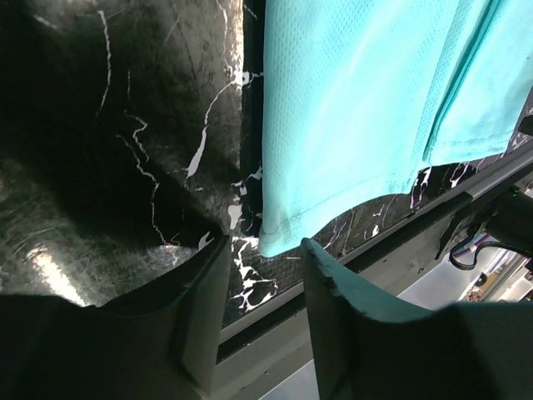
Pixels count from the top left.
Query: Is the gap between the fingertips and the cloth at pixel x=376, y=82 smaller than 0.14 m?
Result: Yep
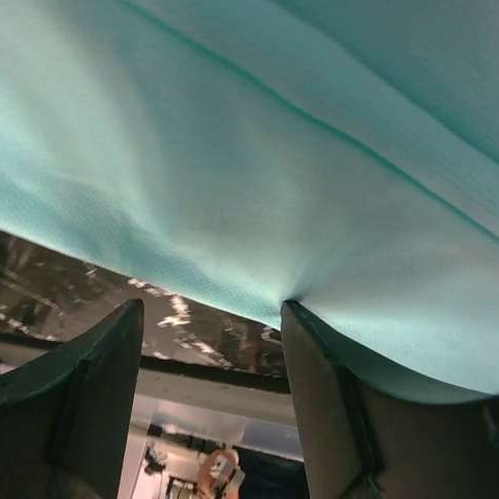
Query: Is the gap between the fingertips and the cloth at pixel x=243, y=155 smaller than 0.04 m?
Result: Nope
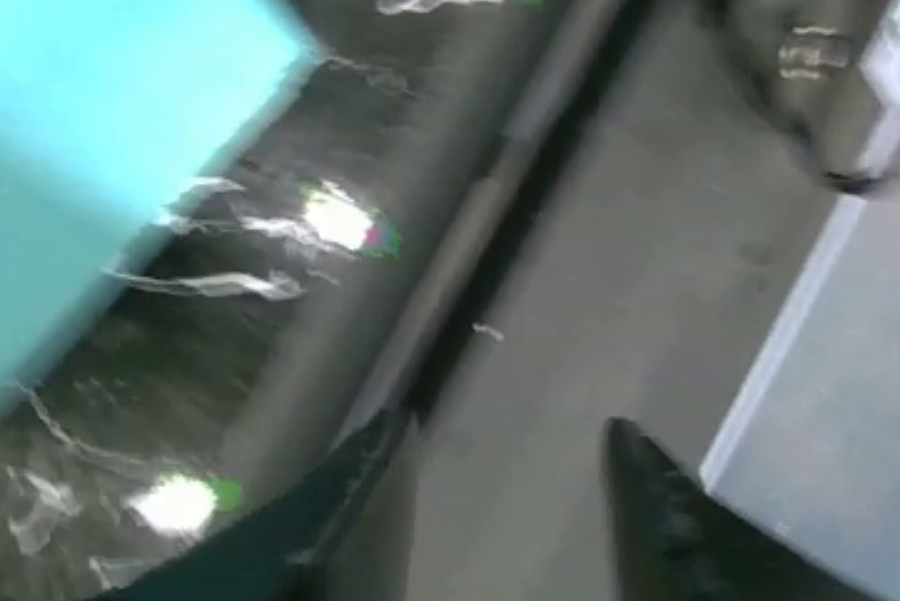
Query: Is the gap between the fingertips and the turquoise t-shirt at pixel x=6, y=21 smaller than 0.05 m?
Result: Nope
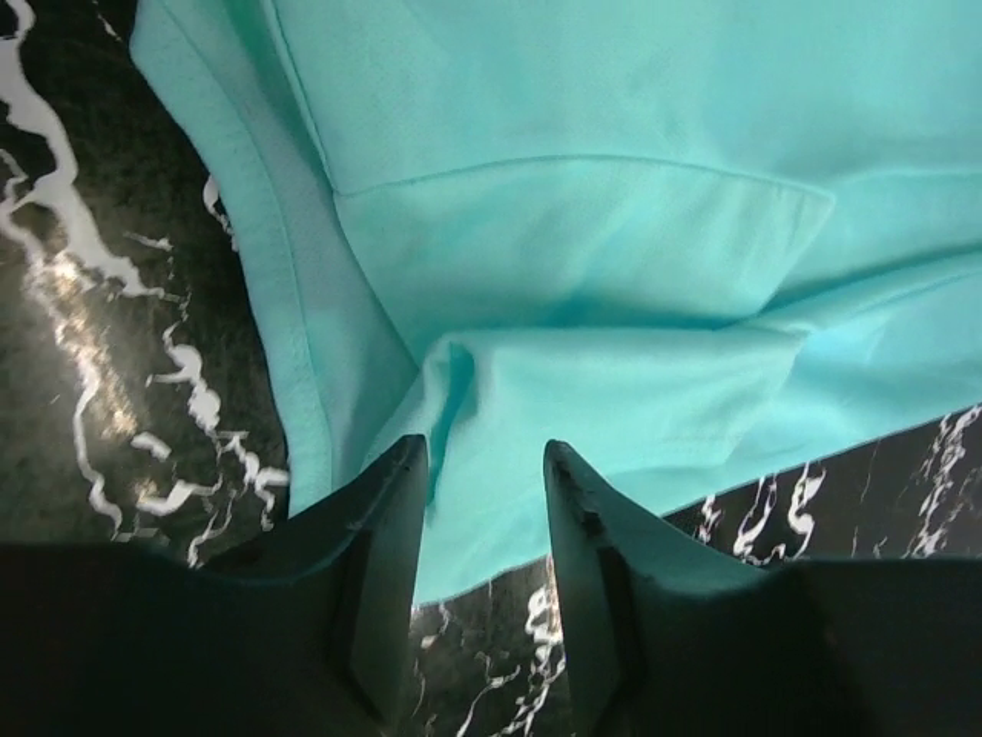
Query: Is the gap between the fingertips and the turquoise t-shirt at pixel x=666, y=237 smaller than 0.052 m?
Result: Nope
